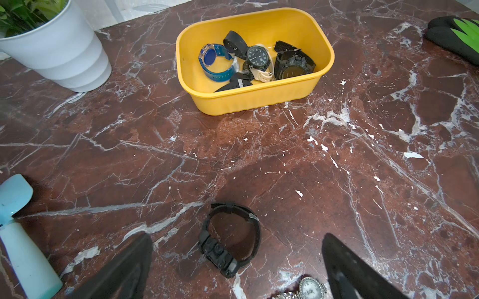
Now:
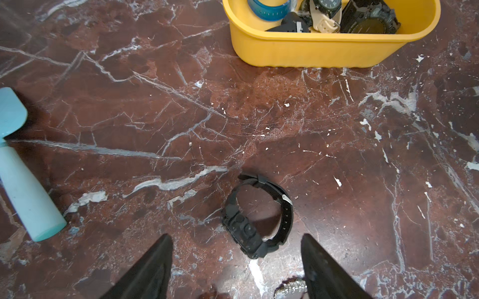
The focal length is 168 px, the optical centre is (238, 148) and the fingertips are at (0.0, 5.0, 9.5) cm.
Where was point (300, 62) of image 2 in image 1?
[249, 106]
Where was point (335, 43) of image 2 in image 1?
[266, 89]
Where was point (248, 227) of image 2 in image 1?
[217, 246]
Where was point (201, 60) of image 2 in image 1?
[173, 120]
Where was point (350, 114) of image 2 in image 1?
[298, 136]
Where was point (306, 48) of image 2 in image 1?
[248, 96]
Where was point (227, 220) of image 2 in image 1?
[200, 245]
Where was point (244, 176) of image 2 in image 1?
[214, 204]
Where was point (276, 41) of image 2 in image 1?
[222, 97]
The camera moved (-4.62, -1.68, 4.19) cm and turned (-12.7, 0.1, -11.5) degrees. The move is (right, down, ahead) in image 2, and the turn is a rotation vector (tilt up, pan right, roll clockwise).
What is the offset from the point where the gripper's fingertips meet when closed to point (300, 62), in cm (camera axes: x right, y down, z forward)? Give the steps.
In image 1: (249, 106)
Lens distortion: small
Without the rotation = (249, 106) rotated by (12.7, -0.1, 11.5) degrees = (262, 67)
Shift in x = 262 - 300 = -38 px
Pixels from centre = 262 - 238 = 24 px
Depth = (focal length * move right - pixels from centre * move ahead) / shift = (168 * (-4.62) - 24 * 4.19) / (-38) = (-776.16 - 100.56) / (-38) = -876.72 / (-38) = 23.1 cm
Right of the camera ≈ 8.5 cm
Down from the camera ≈ -11.1 cm
From the fingertips = (right, down, depth) - fingertips = (8.5, -11.1, 23.1) - (0.0, 5.0, 9.5) = (8.5, -16.1, 13.6) cm
Is that point where the fingertips would close? no
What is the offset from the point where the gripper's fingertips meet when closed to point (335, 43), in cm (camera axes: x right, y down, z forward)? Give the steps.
In image 1: (266, 89)
Lens distortion: small
Without the rotation = (266, 89) rotated by (12.7, -0.1, 11.5) degrees = (285, 51)
Shift in x = 285 - 335 = -50 px
Pixels from centre = 285 - 238 = 47 px
Depth = (focal length * move right - pixels from centre * move ahead) / shift = (168 * (-4.62) - 47 * 4.19) / (-50) = (-776.16 - 196.93) / (-50) = -973.09 / (-50) = 19.5 cm
Right of the camera ≈ 11.3 cm
Down from the camera ≈ -11.4 cm
From the fingertips = (right, down, depth) - fingertips = (11.3, -11.4, 19.5) - (0.0, 5.0, 9.5) = (11.3, -16.4, 10.0) cm
Is that point where the fingertips would close? no
